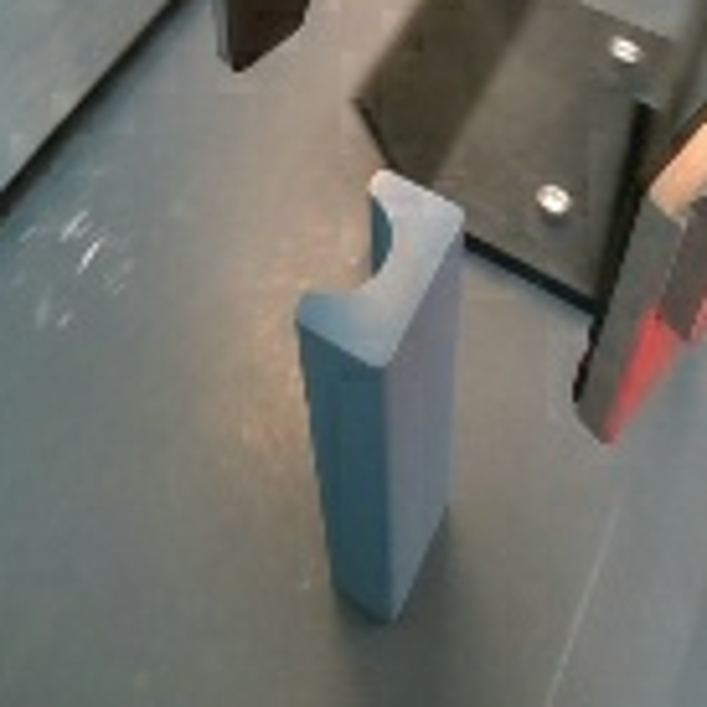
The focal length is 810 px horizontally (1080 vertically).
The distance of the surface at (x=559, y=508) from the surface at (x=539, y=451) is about 17 mm.
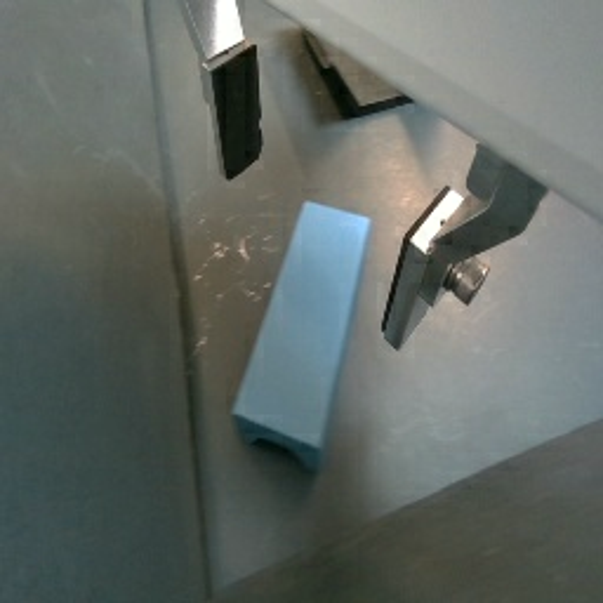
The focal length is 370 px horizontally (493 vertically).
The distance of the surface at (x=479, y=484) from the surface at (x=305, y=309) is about 91 mm.
